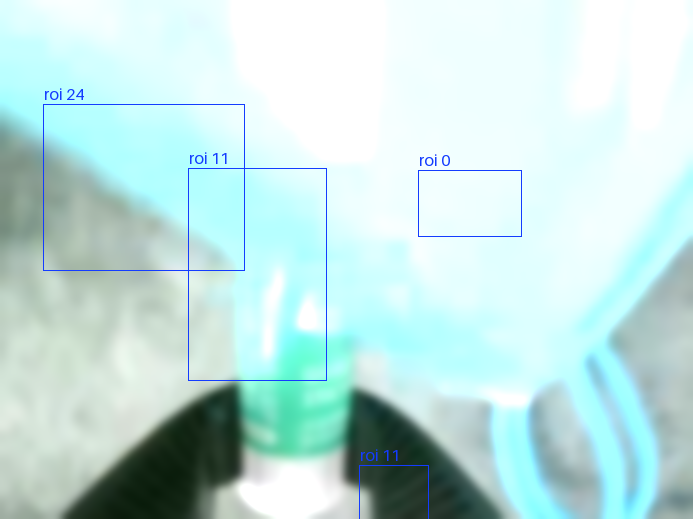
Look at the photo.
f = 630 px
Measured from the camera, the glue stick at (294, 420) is 11 centimetres away.
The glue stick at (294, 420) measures 2 centimetres across.
